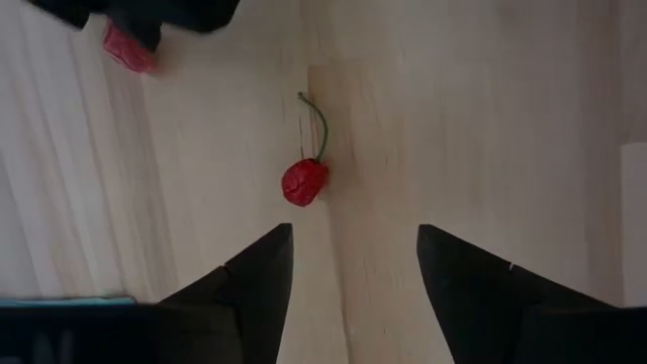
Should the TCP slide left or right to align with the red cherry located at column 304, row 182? left
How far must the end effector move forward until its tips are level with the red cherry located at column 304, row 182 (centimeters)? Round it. approximately 6 centimeters
